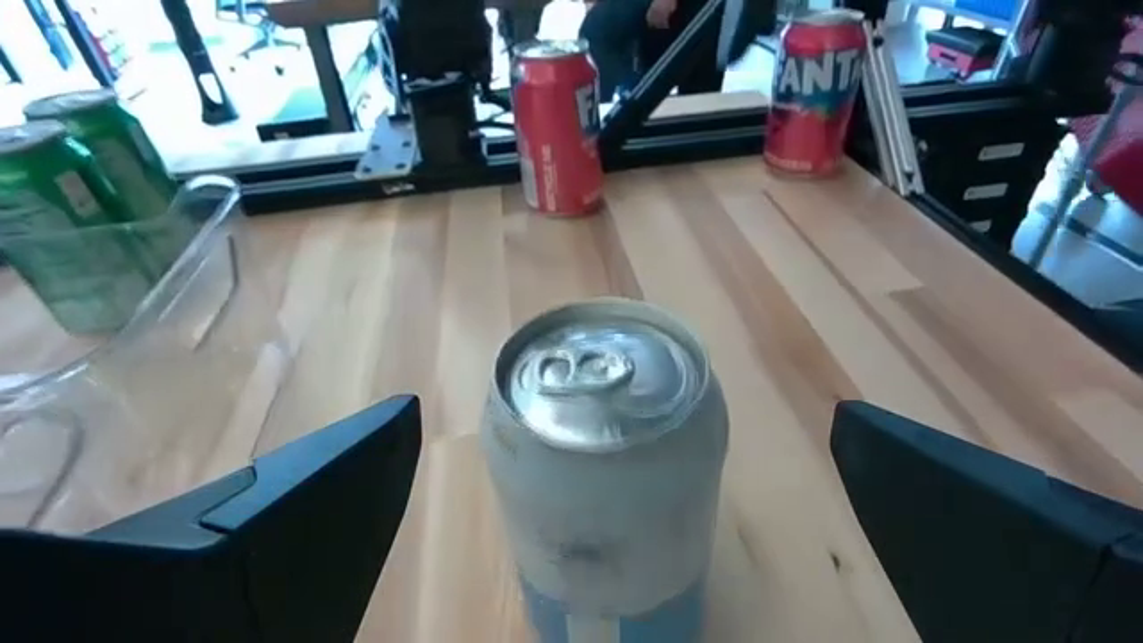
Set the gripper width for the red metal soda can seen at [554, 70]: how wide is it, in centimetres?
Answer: 6.1 cm
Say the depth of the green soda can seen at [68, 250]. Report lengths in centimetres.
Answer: 33.6 cm
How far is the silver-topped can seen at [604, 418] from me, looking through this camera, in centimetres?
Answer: 12.9 cm
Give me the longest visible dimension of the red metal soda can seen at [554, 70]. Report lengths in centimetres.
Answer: 12.3 cm
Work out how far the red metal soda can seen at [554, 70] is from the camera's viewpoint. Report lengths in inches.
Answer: 15.6 in
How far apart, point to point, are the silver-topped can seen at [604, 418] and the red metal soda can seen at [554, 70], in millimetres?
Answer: 332 mm
